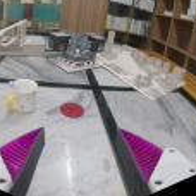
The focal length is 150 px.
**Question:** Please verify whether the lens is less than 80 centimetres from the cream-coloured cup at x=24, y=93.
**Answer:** Yep

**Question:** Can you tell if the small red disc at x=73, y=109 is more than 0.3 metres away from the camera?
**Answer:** Yep

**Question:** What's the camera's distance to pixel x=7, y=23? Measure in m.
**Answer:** 1.914 metres

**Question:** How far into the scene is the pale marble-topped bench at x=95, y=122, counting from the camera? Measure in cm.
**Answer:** 52.5 centimetres

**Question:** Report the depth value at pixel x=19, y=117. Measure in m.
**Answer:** 0.458 metres

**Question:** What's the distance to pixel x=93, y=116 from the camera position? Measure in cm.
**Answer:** 55.6 centimetres

